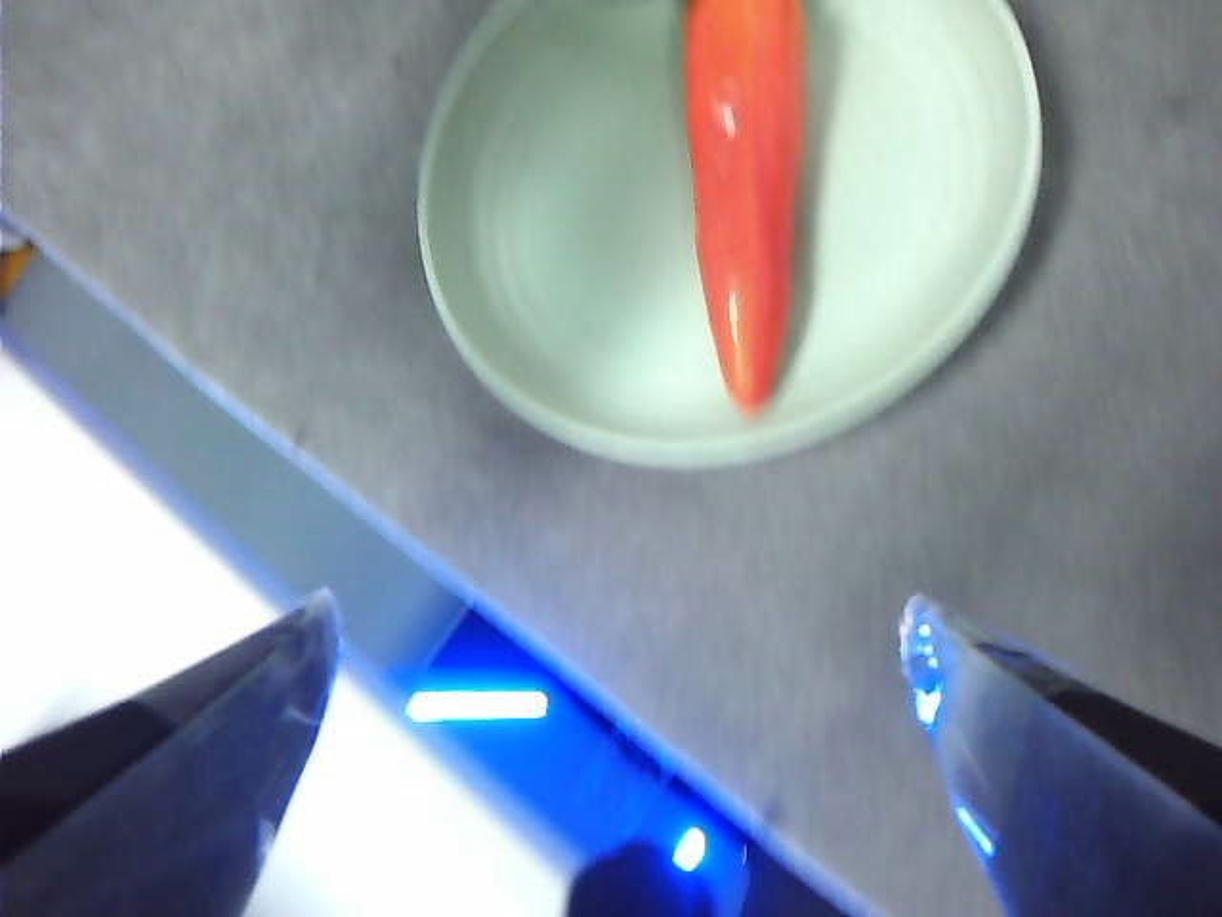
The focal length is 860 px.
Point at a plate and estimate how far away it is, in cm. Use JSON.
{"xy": [558, 247], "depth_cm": 31.3}
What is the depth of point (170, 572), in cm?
34.6
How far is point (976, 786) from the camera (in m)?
0.088
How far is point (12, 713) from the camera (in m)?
0.355
